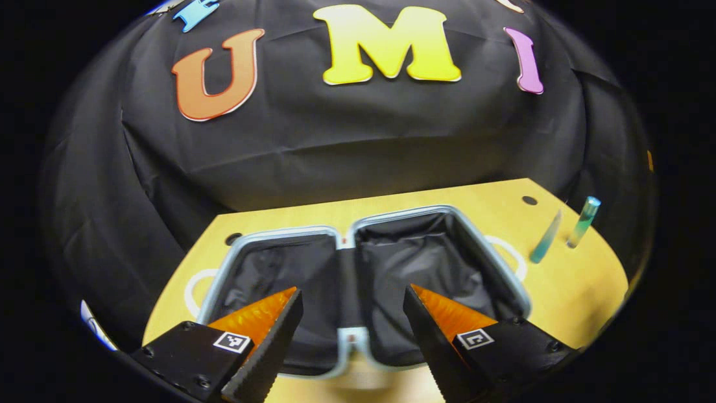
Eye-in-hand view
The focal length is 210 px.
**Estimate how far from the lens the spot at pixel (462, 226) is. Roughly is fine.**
35 centimetres.

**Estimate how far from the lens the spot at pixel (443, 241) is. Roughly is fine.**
38 centimetres.

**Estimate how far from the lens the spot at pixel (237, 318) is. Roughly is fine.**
8 centimetres.

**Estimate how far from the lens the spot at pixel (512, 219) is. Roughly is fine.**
43 centimetres.

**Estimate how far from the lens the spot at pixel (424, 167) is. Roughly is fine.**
55 centimetres.

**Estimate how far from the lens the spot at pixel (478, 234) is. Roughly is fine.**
30 centimetres.

